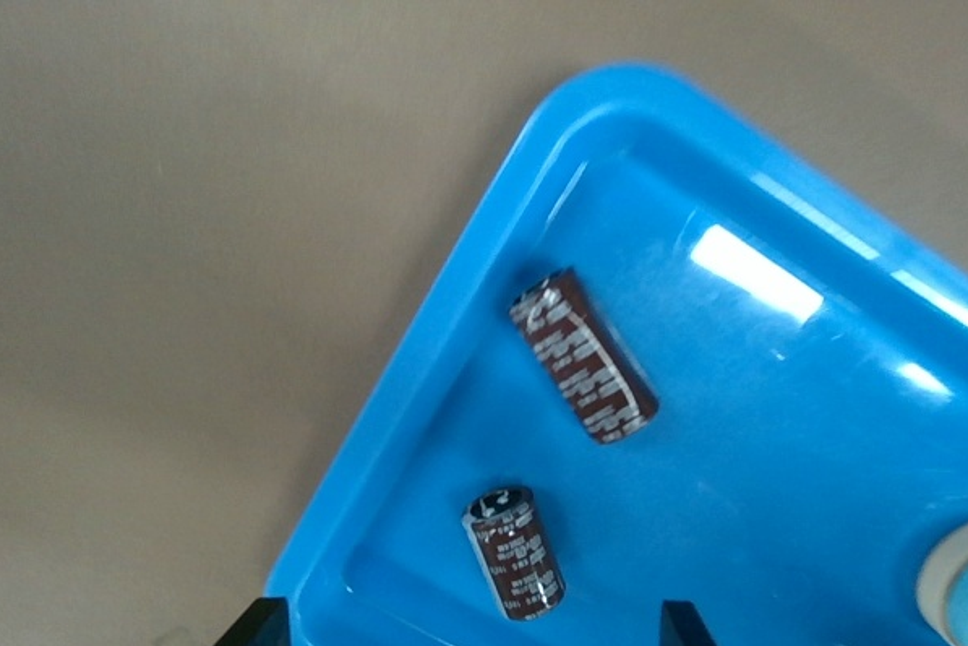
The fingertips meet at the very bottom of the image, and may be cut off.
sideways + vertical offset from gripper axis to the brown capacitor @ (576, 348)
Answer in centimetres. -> 3 centimeters right and 7 centimeters up
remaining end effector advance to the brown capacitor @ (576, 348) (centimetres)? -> around 6 centimeters
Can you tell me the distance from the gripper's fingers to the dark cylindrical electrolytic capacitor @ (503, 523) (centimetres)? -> around 8 centimeters
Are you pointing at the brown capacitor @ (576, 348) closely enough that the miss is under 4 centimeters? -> no
